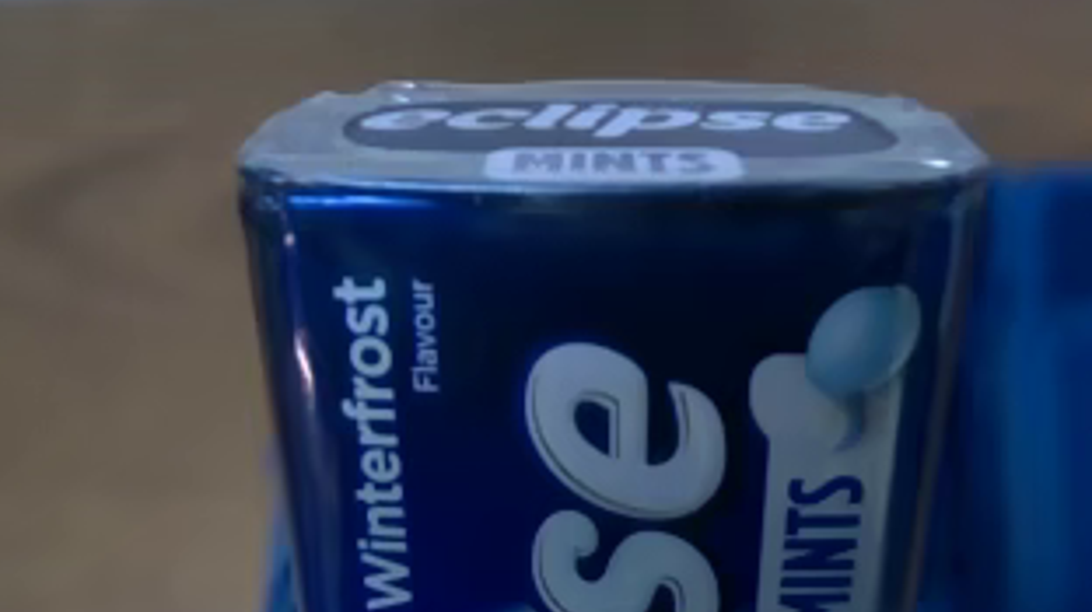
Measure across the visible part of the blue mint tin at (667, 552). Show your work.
Actual size ≈ 3.6 cm
Endpoints: (295, 552), (915, 552)
Size in the image = 915 − 295 = 620 px
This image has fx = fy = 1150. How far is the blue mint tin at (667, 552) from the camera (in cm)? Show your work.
Distance from the camera = focal length × actual size / size in the image = 1150 × 3.6 / 620 = 6.7 cm
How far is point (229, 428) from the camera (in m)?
0.404
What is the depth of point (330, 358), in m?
0.060
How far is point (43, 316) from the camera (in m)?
0.425
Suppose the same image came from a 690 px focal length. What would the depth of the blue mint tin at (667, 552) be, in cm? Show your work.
Distance from the camera = focal length × actual size / size in the image = 690 × 3.6 / 620 = 4.0 cm
